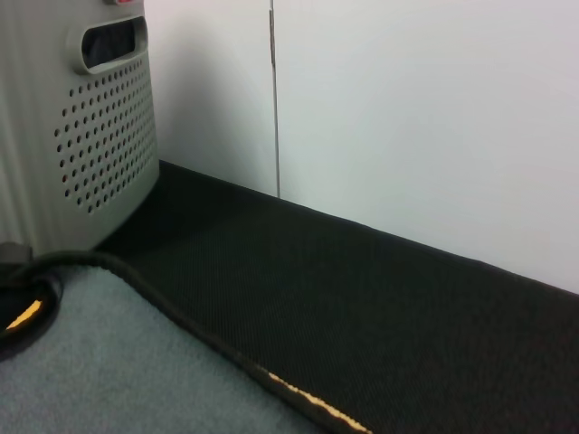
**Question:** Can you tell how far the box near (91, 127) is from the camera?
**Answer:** 15.1 in or so.

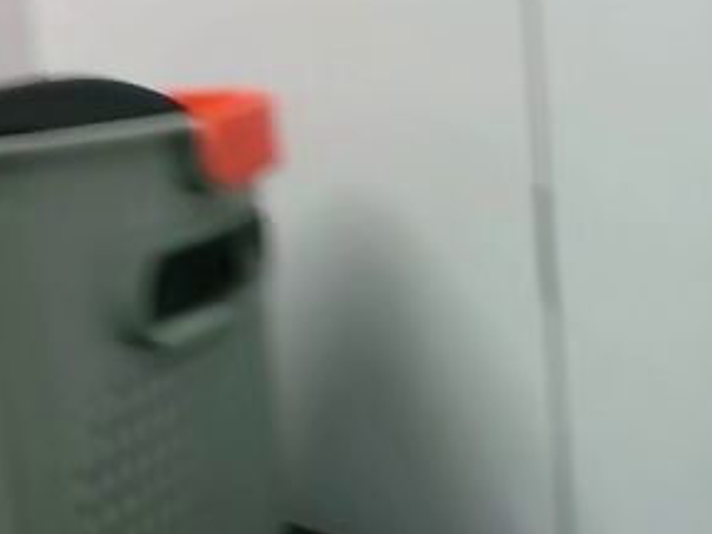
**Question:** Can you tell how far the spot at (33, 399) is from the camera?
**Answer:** 16.6 in or so.

